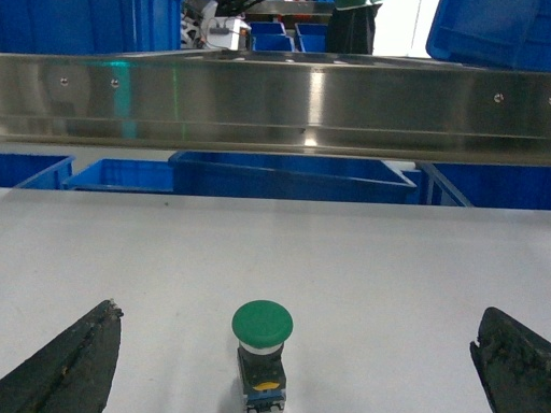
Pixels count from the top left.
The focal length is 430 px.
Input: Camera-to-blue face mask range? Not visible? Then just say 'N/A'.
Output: N/A
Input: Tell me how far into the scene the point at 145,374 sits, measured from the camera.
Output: approx. 317 mm
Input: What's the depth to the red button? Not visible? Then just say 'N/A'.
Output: N/A
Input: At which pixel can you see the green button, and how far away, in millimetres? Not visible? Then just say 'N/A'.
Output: 260,356, 267 mm
